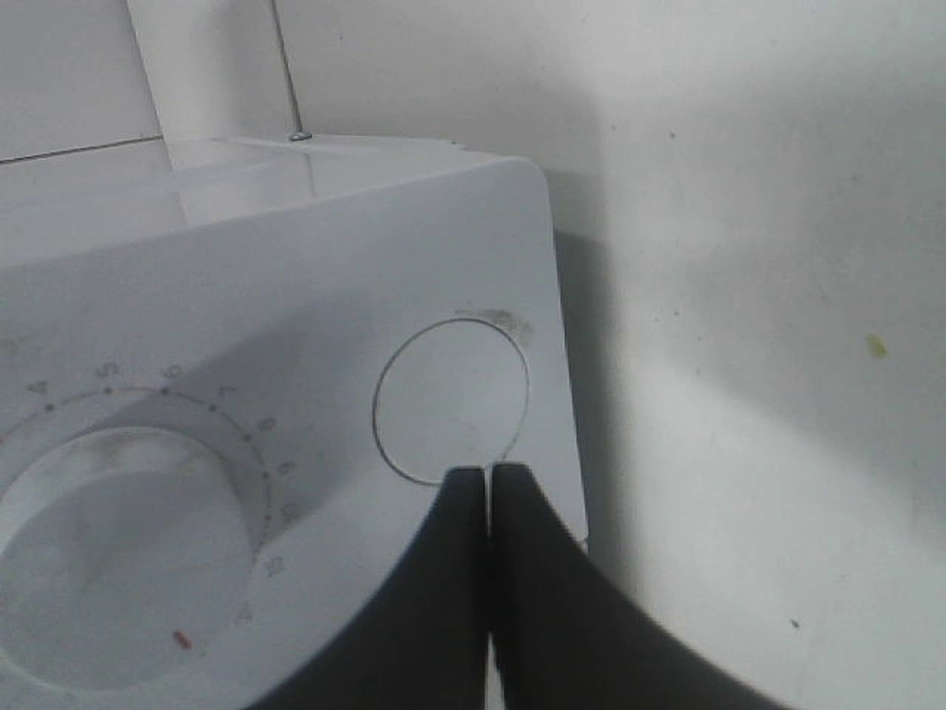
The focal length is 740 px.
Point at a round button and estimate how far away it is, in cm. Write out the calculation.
Location: (451, 397)
Opposite edges: (372, 427), (529, 370)
Size in the image = sqrt((529 - 372)^2 + (427 - 370)^2) = 167 px
Physical size: about 3.5 cm
Distance = focal length * physical size / size in the image = 740 * 3.5 / 167 = 15.5 cm
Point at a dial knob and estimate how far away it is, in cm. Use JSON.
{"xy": [104, 549], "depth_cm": 10.8}
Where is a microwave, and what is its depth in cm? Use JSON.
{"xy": [333, 326], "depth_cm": 13.4}
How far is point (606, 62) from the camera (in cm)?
14.9
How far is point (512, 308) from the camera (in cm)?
15.1
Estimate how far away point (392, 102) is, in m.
0.251
